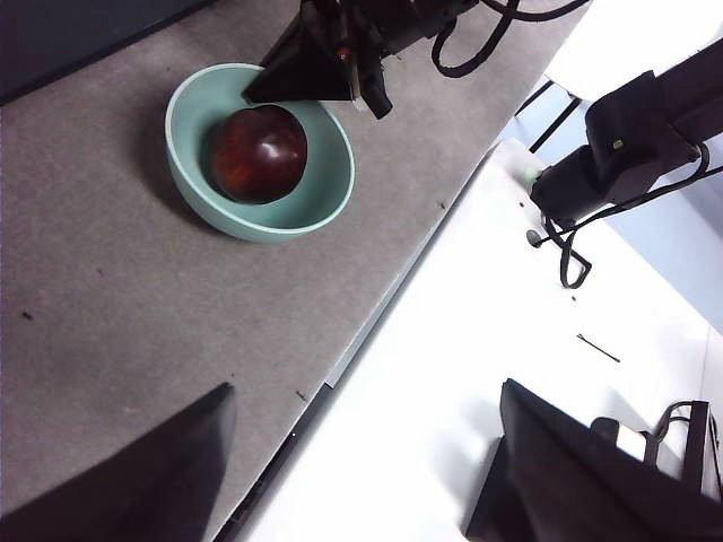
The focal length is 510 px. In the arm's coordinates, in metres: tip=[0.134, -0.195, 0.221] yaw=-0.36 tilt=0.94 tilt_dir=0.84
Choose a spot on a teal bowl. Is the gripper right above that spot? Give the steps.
Teal bowl: pixel (209, 95)
Going straight down, the gripper lands at: (211, 483)
Gap right in the picture ≈ -0.043 m
Gap up in the picture ≈ 0.228 m
Picture right, in the arm's axes = (cos(yaw), sin(yaw)) = (cos(-0.36), sin(-0.36)) = (0.936, -0.352)
Picture up, in the arm's axes = (-sin(yaw), cos(yaw)) = (0.352, 0.936)
Move = gap right * picture right + gap up * picture up = -0.043 * (0.936, -0.352) + 0.228 * (0.352, 0.936) = (0.040, 0.229) m
New position = tip + move = (0.134, -0.195) + (0.040, 0.229) = (0.174, 0.034) m
Distance to move = sqrt(0.040^2 + 0.229^2) = 0.232 m
Lined up (within 0.02 m)? 0.232 >= 0.02, so no
